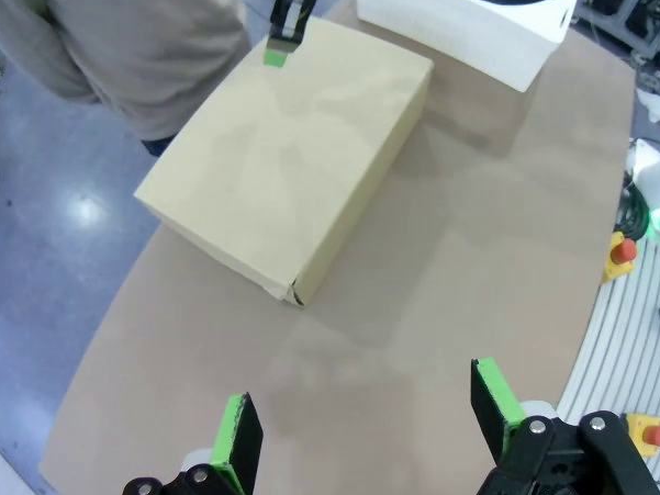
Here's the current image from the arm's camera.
which is deeper point (x=460, y=409) or point (x=413, y=189) -> Point (x=413, y=189).
which is deeper point (x=208, y=64) or point (x=315, y=25) -> Point (x=208, y=64).
i need the depth for point (x=197, y=360) -> About 19in.
Give me the depth of point (x=386, y=234). -> About 20in.
